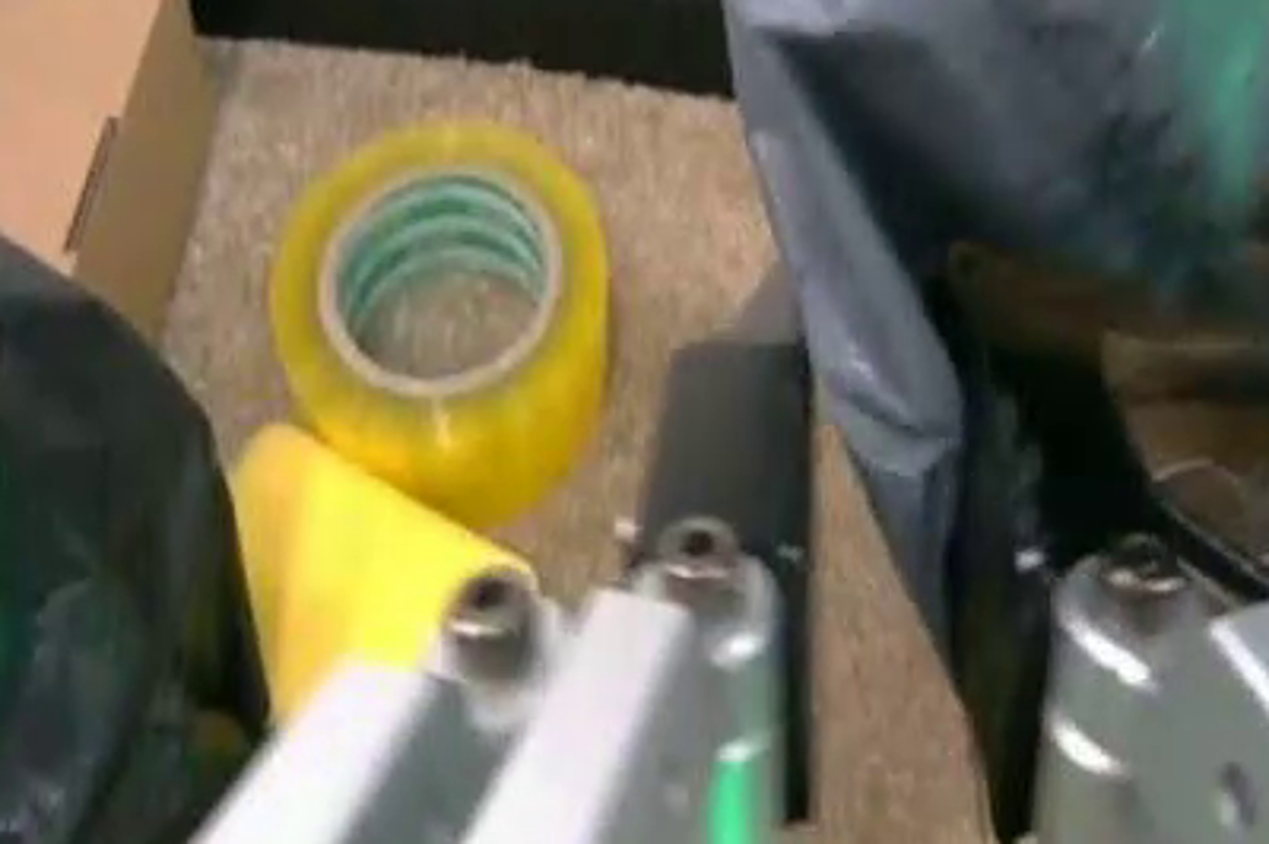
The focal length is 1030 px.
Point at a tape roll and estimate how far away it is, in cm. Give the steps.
Pixel: (439, 198)
Opposite edges: (292, 215), (604, 391)
Span in the image = sqrt((604 - 292)^2 + (391 - 215)^2) = 358 px
True span: about 12.9 cm
Distance from the camera = focal length * true span / span in the image = 1030 * 12.9 / 358 = 37.1 cm
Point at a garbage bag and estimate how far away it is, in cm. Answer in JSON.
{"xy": [23, 696], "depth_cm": 24.3}
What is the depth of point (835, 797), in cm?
35.7
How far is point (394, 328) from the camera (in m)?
0.412
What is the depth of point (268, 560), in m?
0.338
